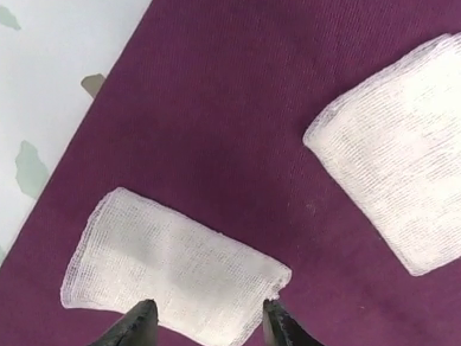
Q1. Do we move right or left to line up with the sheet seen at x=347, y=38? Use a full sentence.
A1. With the gripper as reference, the sheet seen at x=347, y=38 sits to the right.

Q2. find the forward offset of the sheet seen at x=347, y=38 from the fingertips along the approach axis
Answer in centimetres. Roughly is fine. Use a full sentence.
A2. Measured along the approach axis, the fingertips are short of the sheet seen at x=347, y=38 by 4 cm.

